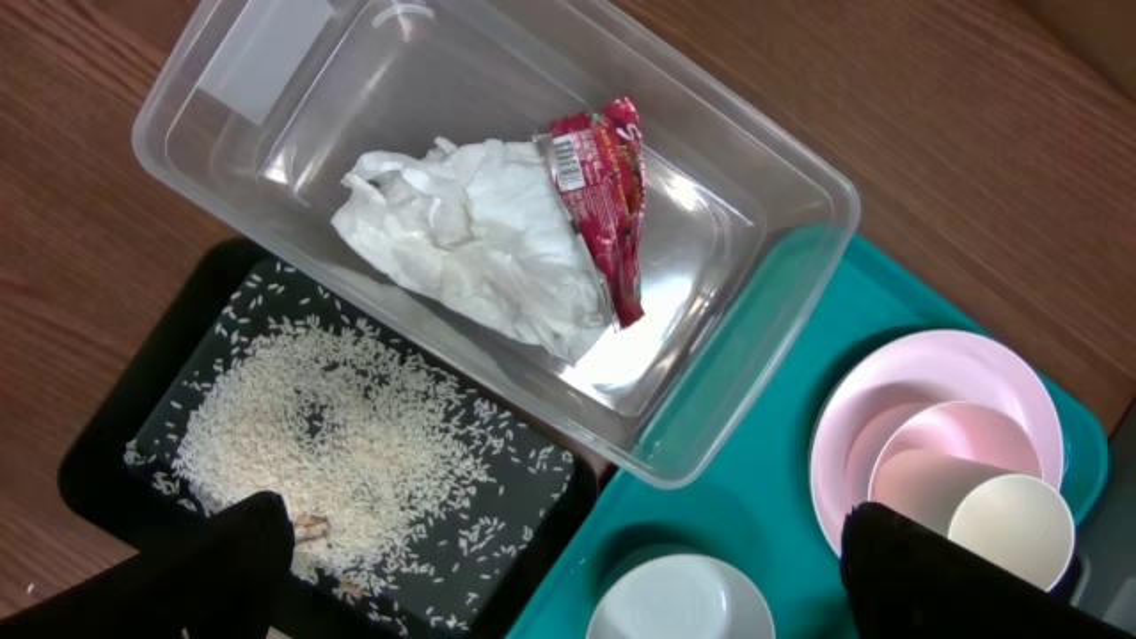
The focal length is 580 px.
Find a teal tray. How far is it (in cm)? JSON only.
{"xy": [739, 515], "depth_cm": 40.2}
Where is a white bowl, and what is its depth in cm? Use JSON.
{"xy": [684, 597], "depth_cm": 39.6}
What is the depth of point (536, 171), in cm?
35.0
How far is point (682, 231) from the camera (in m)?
0.387
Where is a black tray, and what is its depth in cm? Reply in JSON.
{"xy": [109, 490], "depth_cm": 35.6}
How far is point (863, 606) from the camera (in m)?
0.089
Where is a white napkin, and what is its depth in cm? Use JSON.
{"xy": [451, 219], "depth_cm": 33.9}
